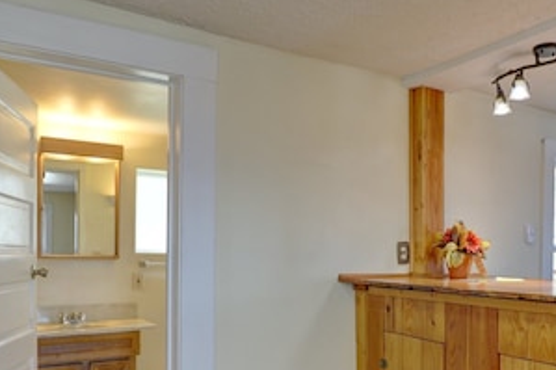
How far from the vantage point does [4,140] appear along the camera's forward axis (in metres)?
2.58

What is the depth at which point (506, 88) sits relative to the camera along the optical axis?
2968mm

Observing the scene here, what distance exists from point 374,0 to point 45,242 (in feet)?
9.03

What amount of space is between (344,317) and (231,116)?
1.13 meters

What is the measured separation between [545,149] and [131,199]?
9.52 feet

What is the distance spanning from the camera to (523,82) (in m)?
2.42

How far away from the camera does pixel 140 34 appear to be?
2.50 meters

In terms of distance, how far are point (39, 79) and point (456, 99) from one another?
2.20 metres

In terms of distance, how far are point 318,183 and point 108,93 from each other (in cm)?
130

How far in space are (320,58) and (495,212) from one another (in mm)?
1458

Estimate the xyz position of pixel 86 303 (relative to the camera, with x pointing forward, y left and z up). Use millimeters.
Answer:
(3958, 1241, -819)

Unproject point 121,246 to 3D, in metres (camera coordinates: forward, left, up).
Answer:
(4.11, 1.04, -0.45)

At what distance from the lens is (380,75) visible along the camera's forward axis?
2.99 m

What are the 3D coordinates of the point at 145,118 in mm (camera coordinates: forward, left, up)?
(3838, 790, 398)

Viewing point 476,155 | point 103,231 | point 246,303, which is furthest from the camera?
point 103,231

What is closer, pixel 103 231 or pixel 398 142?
pixel 398 142

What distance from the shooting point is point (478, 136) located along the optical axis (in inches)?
129

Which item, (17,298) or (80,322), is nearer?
(17,298)

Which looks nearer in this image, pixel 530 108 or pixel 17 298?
pixel 17 298

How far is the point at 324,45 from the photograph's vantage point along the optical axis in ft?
8.71

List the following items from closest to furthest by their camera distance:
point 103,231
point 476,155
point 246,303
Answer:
point 246,303 → point 476,155 → point 103,231

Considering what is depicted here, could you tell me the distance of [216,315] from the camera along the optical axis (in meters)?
2.50

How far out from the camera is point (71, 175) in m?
4.07
